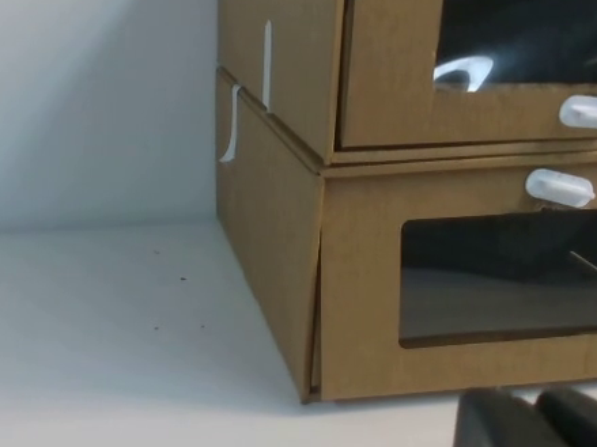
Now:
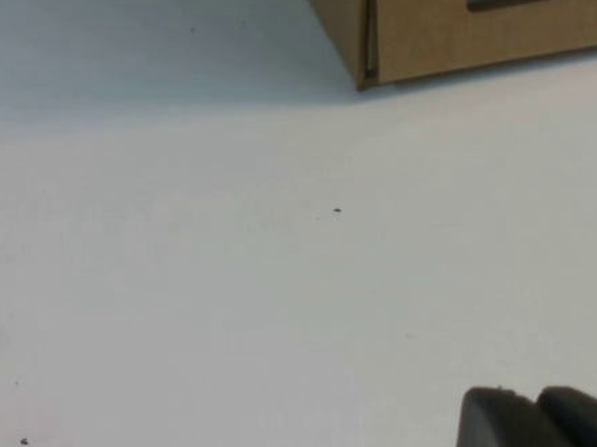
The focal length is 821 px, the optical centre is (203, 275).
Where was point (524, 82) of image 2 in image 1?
[451, 412]
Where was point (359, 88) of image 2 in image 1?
[303, 402]
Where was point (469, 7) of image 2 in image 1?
[401, 343]
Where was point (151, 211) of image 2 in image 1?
out of view
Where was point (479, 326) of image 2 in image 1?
out of view
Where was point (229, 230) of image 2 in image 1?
out of view
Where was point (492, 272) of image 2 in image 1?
out of view
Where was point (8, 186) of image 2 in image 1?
out of view
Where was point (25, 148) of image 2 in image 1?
out of view
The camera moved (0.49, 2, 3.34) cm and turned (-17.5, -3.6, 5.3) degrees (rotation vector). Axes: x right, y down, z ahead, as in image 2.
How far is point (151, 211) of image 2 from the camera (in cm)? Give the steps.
In image 1: out of view, so can't triangulate
Depth ≈ 38.3 cm
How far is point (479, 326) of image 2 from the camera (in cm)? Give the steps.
In image 1: out of view, so can't triangulate
Depth ≈ 30.5 cm
